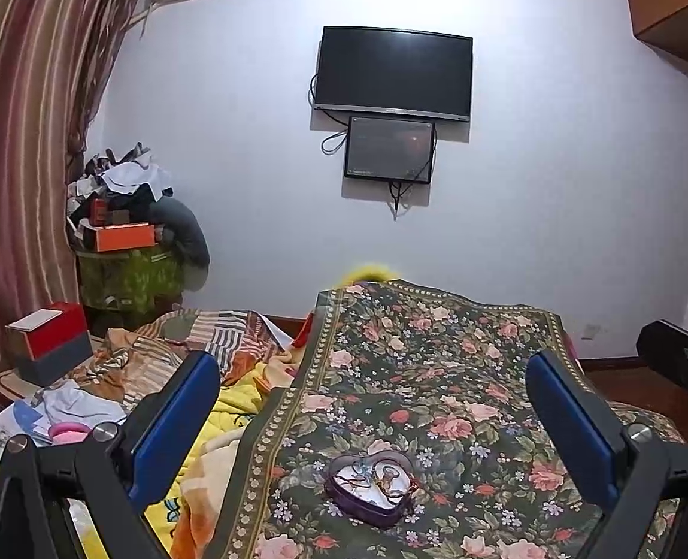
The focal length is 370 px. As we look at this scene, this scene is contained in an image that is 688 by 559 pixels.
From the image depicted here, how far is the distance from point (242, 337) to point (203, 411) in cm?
113.7

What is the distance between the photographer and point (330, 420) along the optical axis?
0.517m

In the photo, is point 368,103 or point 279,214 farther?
point 279,214

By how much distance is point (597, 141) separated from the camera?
1495mm

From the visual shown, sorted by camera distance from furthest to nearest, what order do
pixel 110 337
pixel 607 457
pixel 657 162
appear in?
pixel 657 162, pixel 110 337, pixel 607 457

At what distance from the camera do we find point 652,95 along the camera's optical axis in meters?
1.362

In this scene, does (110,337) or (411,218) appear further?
(411,218)

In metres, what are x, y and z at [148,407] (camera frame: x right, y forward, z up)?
(-0.054, 0.087, -0.036)

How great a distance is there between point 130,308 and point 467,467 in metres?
1.549

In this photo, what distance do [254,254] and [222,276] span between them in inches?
9.00

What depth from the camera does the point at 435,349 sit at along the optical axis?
34.70 inches

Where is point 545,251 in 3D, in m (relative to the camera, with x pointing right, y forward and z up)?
(1.026, 1.675, 0.127)

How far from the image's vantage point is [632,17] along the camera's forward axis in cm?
123.2

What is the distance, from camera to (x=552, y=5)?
4.385 feet

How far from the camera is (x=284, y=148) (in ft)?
5.585

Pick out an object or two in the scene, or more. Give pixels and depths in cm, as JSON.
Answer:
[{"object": "purple heart-shaped box", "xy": [372, 487], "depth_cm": 37.2}, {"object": "floral bedspread", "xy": [432, 391], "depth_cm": 59.2}]

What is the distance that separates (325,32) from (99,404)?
68.49 inches

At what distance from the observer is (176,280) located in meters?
1.803
